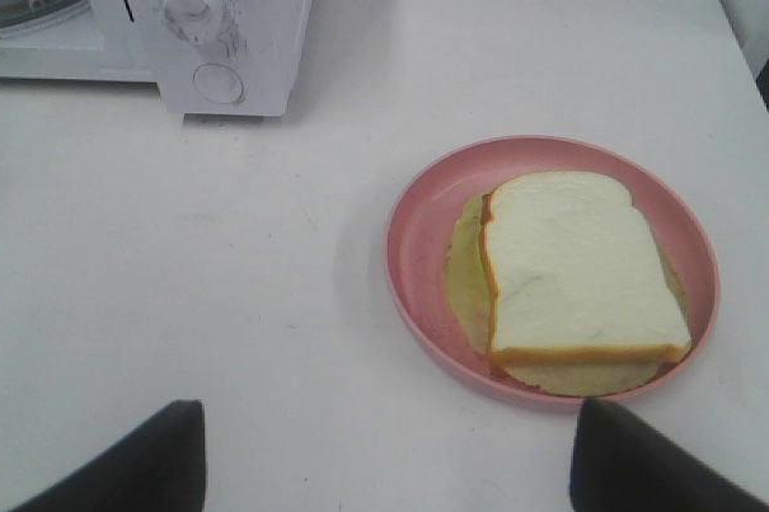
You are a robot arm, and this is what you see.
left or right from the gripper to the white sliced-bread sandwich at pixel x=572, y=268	right
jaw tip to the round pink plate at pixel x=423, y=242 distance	32 cm
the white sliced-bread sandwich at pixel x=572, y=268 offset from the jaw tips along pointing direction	24 cm
